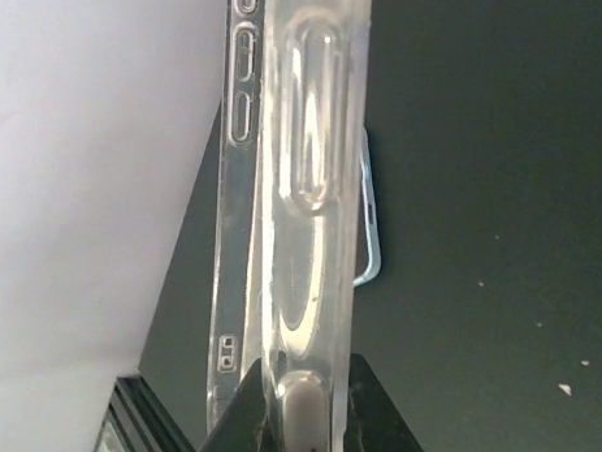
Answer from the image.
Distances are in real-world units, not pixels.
(1) What's the length of the vector from the spot at pixel (533, 166) to the spot at pixel (561, 117)?
Solution: 3.4cm
(2) Depth estimate for the spot at pixel (481, 138), please.
Solution: 36.5cm
(3) Which one is more in the foreground, the spot at pixel (561, 117) or the spot at pixel (68, 90)?
Solution: the spot at pixel (561, 117)
(4) depth of the spot at pixel (85, 315) relative to the spot at pixel (371, 318), how much more
Solution: 35.9cm
(5) Is the spot at pixel (533, 166) further away from the camera than the spot at pixel (406, 305)? Return a boolean.
Solution: false
